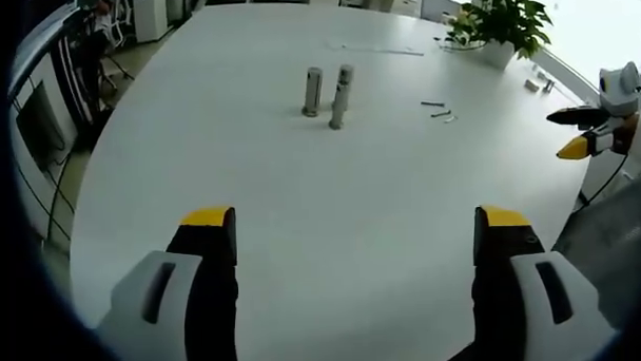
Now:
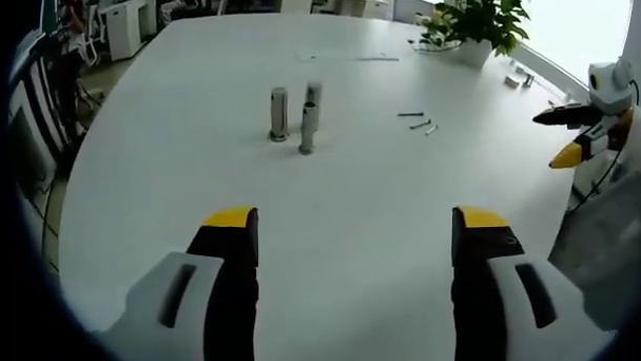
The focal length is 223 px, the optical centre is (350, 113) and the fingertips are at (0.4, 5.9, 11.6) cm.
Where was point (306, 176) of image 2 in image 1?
[334, 151]
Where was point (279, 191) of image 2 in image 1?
[308, 163]
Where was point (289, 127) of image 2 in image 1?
[321, 104]
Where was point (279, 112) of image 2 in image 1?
[314, 90]
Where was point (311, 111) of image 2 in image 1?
[343, 89]
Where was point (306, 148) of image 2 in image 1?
[335, 124]
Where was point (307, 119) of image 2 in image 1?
[339, 96]
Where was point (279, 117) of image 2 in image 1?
[313, 95]
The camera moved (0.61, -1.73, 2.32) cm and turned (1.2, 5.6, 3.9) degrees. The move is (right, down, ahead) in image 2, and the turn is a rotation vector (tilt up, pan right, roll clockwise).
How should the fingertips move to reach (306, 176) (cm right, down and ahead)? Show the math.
Match in image 1: (334, 151)
Lens distortion: too large to triangulate
Depth by eye ≈ 22.8 cm
Right of the camera ≈ -4.8 cm
Down from the camera ≈ 6.7 cm
Offset = (right, down, depth) − fingertips = (-4.8, 6.7, 22.8) − (0.4, 5.9, 11.6) = (-5.2, 0.8, 11.2) cm
Is that point where the fingertips would close? no
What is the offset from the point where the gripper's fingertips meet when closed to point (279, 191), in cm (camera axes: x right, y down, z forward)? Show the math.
Match in image 1: (308, 163)
Lens distortion: too large to triangulate
Depth by eye ≈ 20.4 cm
Right of the camera ≈ -7.0 cm
Down from the camera ≈ 7.7 cm
Offset = (right, down, depth) − fingertips = (-7.0, 7.7, 20.4) − (0.4, 5.9, 11.6) = (-7.4, 1.8, 8.8) cm
Is that point where the fingertips would close? no
